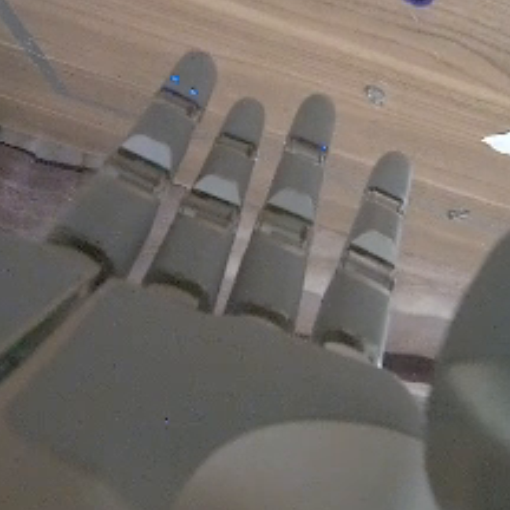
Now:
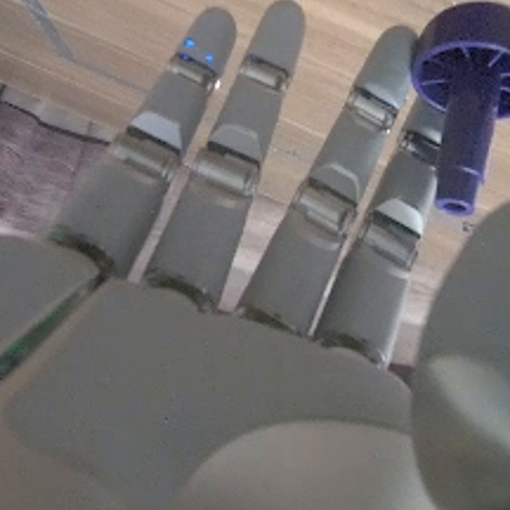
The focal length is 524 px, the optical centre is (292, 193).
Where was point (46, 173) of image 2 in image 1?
[45, 206]
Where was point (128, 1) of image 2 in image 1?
[123, 38]
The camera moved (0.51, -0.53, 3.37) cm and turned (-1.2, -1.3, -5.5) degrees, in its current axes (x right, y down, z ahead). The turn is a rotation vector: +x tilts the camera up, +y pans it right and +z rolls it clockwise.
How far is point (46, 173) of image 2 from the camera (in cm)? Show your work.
In image 1: (45, 206)
Lens distortion: small
Corrected for the turn = (45, 206) rotated by (1.2, 1.3, 5.5) degrees = (60, 172)
Disparity in x = 60 - 46 = 14 px
Pixels from centre = 60 - 292 = -232 px
Depth = (focal length * move right - pixels from centre * move ahead) / disparity = (524 * 0.51 - (-232) * 3.37) / 14 = (267.24 - (-781.84)) / 14 = 1049.08 / 14 = 74.9 cm
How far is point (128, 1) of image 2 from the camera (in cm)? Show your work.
In image 1: (123, 38)
Lens distortion: small, but non-square pixels can throw off triangulation
Depth: about 33.6 cm
